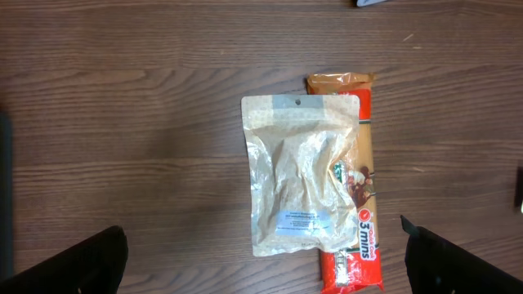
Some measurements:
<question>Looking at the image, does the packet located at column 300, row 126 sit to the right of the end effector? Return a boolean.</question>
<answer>true</answer>
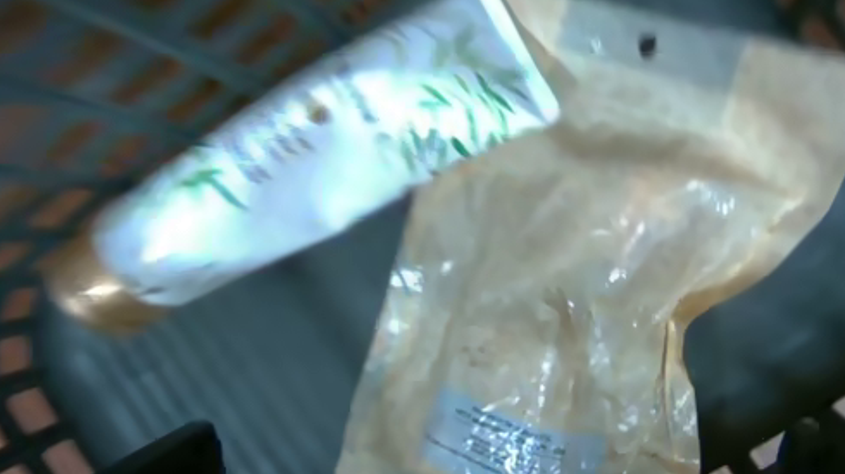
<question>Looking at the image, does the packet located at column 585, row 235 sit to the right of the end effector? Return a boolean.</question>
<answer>true</answer>
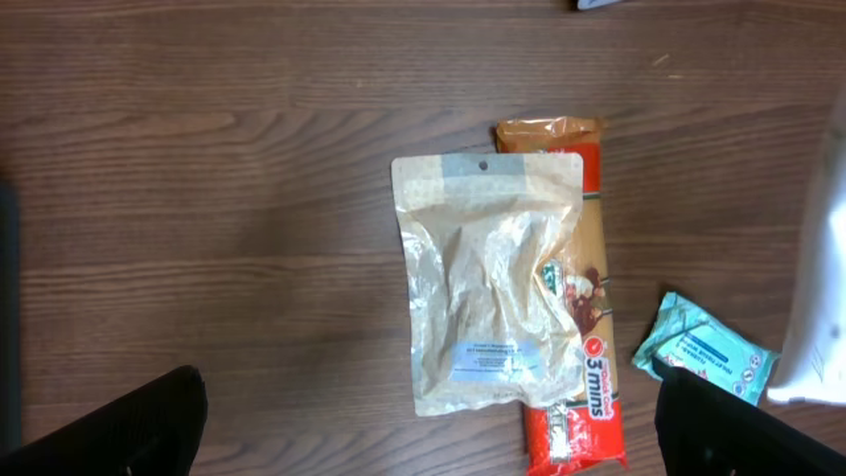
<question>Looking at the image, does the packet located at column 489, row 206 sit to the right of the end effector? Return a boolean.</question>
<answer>true</answer>
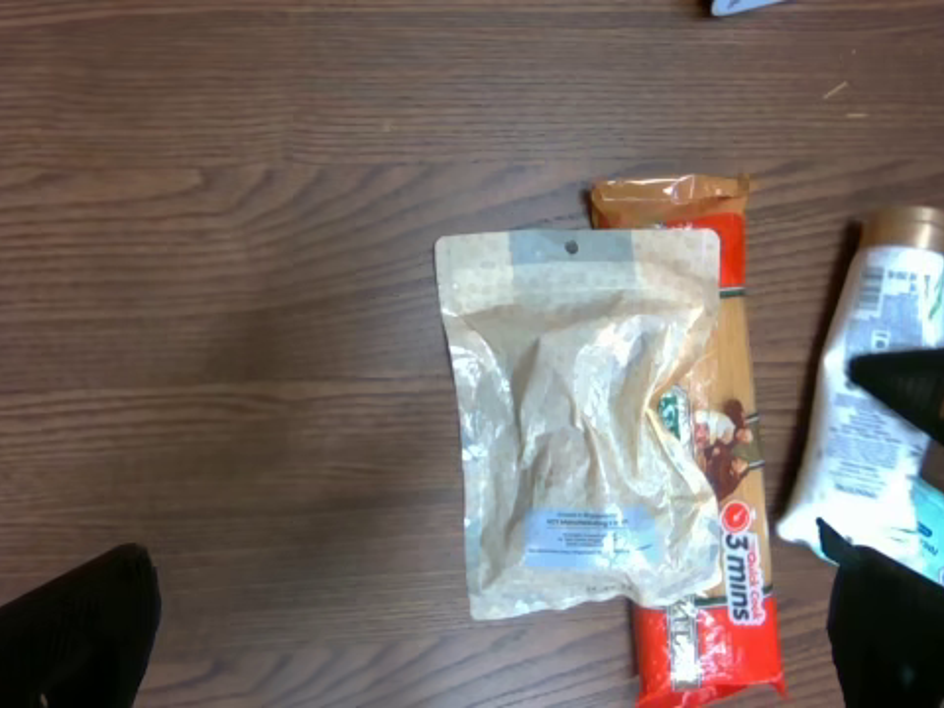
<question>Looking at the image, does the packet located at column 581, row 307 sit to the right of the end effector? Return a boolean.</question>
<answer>true</answer>
